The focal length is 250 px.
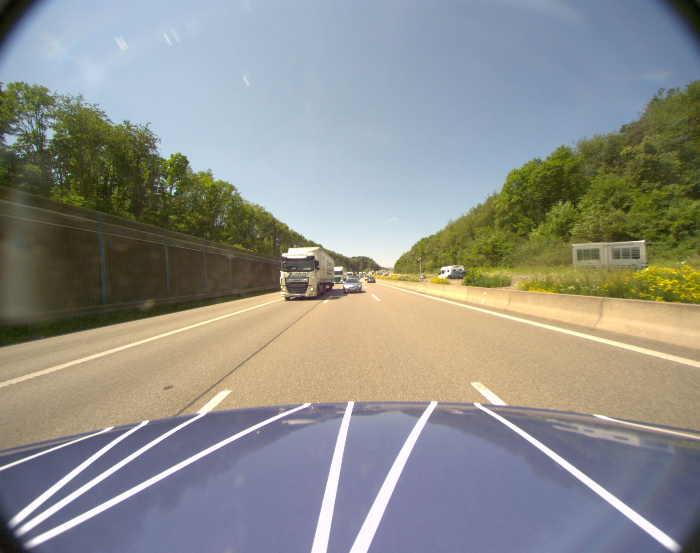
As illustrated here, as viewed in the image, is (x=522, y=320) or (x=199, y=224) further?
(x=199, y=224)

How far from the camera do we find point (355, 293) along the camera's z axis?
2316 cm

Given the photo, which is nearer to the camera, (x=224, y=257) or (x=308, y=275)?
(x=308, y=275)

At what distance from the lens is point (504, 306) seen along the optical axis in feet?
32.0

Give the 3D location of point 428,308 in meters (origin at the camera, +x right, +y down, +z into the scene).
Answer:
(3.75, 1.41, 11.92)

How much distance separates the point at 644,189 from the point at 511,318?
44323 millimetres

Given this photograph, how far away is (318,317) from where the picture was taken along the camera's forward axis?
10407 millimetres

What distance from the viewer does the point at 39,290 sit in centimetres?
909

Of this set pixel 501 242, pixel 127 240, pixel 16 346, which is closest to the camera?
pixel 16 346

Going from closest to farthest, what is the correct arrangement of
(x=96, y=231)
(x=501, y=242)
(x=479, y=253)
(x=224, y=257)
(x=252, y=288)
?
(x=96, y=231) < (x=224, y=257) < (x=252, y=288) < (x=501, y=242) < (x=479, y=253)

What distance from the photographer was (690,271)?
2.35 m

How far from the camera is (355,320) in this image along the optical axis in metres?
9.23

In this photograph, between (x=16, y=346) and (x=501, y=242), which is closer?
(x=16, y=346)

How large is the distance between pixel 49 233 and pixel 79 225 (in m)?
1.25

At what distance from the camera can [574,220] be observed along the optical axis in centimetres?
3969

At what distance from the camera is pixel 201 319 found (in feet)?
35.6

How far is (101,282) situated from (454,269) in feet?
113

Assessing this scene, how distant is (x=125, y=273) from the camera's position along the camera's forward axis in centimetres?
1260

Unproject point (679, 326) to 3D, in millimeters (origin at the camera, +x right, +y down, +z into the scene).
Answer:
(3113, 447, 2332)

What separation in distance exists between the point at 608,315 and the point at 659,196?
38.6m

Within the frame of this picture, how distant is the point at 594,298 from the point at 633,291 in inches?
44.6

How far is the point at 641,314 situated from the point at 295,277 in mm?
15671

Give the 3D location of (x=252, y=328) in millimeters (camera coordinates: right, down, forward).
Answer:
(-3440, 1708, 8568)
